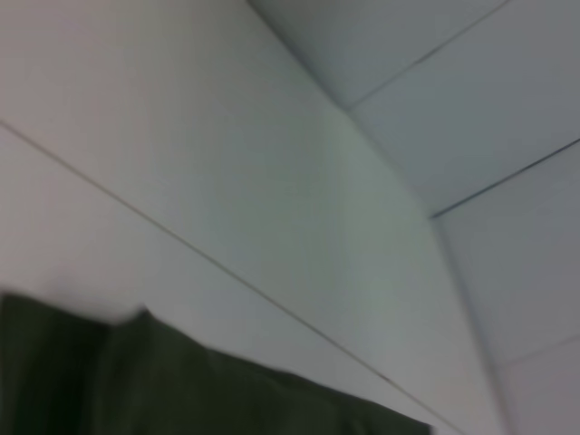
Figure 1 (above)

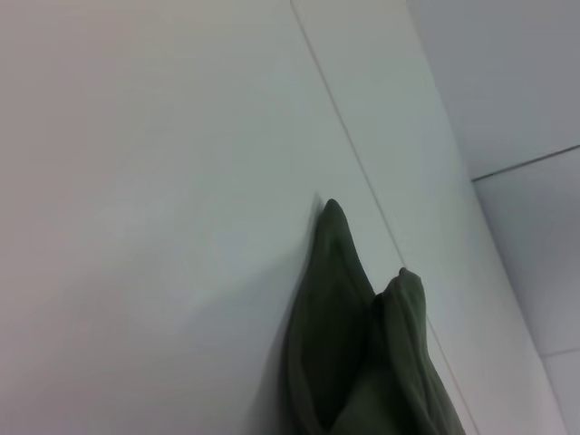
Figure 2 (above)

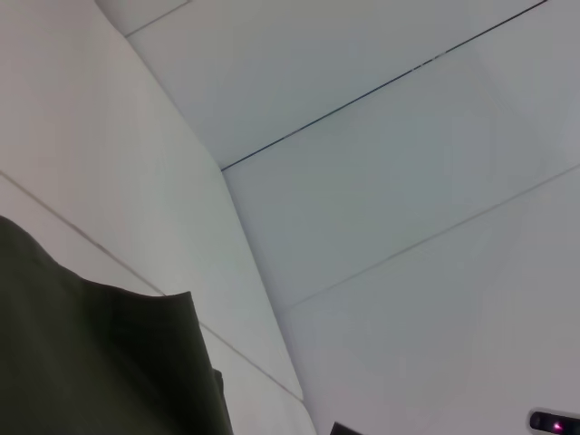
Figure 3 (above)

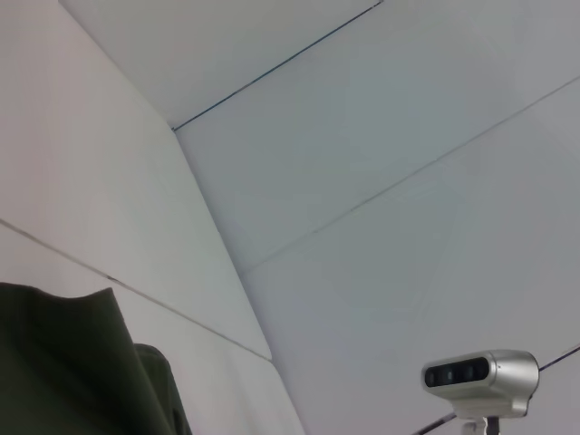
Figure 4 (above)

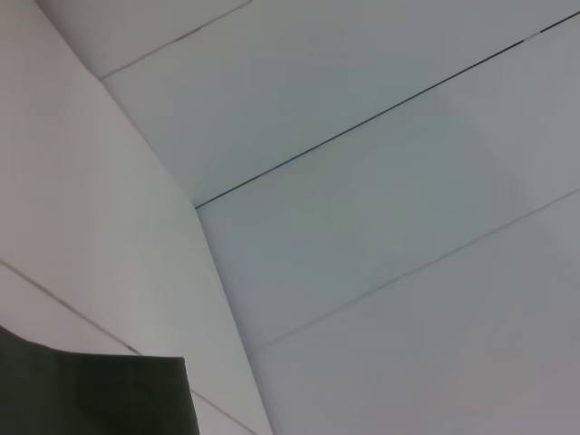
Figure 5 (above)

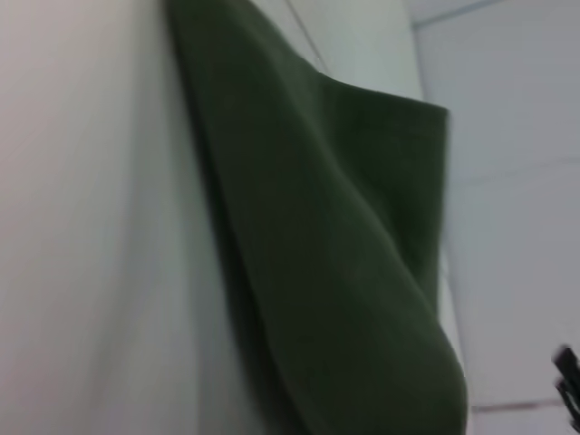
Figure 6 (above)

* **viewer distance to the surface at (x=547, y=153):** 91 cm.
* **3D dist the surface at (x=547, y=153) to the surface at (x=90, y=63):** 89 cm.
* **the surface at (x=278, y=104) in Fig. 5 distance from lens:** 112 cm.
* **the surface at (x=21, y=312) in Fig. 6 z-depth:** 13 cm.
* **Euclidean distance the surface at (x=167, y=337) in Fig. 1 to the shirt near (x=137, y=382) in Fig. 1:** 5 cm.
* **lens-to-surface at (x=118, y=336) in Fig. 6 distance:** 16 cm.
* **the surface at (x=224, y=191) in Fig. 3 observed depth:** 114 cm.
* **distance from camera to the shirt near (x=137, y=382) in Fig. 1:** 29 cm.
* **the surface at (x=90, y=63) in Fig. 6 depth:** 17 cm.
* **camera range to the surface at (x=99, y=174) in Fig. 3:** 53 cm.
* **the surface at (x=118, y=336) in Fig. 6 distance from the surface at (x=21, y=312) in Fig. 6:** 3 cm.
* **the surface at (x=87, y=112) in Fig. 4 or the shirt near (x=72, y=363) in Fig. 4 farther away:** The surface at (x=87, y=112) in Fig. 4.
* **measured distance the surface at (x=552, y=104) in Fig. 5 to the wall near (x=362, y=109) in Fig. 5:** 38 cm.
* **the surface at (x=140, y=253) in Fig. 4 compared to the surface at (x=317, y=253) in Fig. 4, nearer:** The surface at (x=140, y=253) in Fig. 4.
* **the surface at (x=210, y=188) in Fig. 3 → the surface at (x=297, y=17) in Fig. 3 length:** 35 cm.
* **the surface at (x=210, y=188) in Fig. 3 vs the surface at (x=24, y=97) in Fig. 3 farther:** The surface at (x=210, y=188) in Fig. 3.
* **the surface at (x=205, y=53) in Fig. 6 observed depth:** 22 cm.
